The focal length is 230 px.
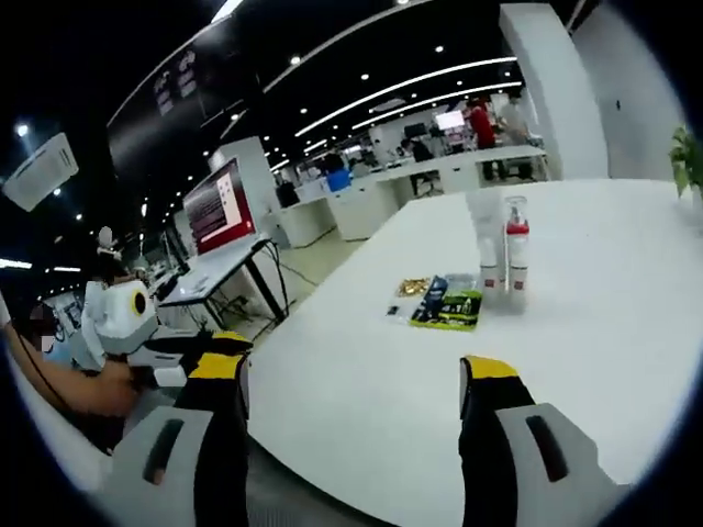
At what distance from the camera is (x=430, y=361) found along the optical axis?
29.3 centimetres

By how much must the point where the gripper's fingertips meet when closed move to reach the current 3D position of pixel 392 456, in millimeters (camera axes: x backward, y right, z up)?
(-56, 32, -161)

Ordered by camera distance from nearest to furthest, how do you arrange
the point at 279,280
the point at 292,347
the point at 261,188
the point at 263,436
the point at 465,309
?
the point at 263,436 < the point at 465,309 < the point at 292,347 < the point at 279,280 < the point at 261,188

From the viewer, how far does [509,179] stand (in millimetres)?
3004

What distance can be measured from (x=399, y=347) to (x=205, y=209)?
68.5 centimetres

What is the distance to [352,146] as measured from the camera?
518.6cm

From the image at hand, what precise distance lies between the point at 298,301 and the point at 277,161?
4.132 meters

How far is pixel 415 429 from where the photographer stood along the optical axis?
0.678ft

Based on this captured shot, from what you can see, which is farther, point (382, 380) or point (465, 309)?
point (465, 309)

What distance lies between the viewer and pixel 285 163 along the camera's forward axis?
16.806 feet

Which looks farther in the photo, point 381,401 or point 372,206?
point 372,206

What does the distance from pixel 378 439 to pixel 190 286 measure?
0.535 m

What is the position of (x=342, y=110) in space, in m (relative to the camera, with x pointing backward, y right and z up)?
(-4.619, -0.260, 3.471)

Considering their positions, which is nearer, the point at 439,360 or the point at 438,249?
the point at 439,360

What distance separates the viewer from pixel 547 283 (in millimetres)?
307

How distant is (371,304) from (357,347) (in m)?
0.121

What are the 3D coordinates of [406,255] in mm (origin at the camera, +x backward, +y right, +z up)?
(-628, 147, 11)

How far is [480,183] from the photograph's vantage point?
208.0 cm

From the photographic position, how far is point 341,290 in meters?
0.583

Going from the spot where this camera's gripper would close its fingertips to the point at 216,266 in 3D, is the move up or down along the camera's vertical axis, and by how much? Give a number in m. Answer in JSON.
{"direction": "up", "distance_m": 0.037}

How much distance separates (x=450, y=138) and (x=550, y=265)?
4.206 m

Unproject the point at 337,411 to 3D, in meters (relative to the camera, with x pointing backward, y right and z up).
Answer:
(-0.268, -0.021, -0.207)

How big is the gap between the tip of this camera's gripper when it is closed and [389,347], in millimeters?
244

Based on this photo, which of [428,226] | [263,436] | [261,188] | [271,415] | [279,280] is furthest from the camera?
[261,188]

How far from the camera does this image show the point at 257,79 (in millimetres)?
418

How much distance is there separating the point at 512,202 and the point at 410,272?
0.997 feet

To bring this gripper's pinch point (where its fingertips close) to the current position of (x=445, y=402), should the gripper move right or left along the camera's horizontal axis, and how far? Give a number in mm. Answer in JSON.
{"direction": "right", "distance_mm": 100}
